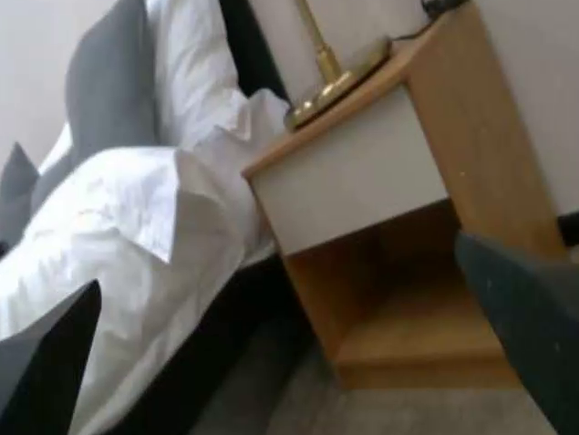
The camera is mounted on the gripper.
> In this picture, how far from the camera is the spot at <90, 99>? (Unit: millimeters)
1038
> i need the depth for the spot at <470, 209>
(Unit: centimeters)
69.6
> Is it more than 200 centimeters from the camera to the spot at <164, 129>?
no
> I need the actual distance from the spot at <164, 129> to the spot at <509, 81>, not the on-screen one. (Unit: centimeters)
74.0
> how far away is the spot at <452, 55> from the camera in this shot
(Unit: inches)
29.5
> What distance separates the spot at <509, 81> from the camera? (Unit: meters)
0.874
